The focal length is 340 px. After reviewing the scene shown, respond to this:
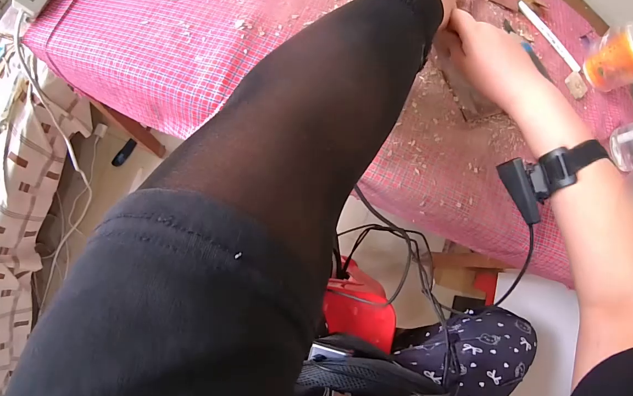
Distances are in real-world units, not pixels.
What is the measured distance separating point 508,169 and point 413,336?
0.553 meters

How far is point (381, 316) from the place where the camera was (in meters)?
0.588

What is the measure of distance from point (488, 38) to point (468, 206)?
0.183 meters

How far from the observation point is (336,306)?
59.0 centimetres

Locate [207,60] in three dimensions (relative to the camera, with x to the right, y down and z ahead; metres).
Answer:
(-0.113, -0.141, 0.315)

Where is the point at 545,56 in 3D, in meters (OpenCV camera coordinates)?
(0.345, -0.224, 0.399)

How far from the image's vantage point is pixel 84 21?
0.986ft

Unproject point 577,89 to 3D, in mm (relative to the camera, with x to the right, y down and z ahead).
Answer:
(405, -178, 395)

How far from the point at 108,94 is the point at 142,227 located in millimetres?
346

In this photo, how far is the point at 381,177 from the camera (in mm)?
332

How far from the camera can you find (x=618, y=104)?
424 millimetres

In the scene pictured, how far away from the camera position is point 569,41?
0.430 meters

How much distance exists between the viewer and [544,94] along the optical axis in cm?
26.7

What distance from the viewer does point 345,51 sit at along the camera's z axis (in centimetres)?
16.7

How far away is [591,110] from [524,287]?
55.5 cm

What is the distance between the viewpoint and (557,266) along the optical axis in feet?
1.203
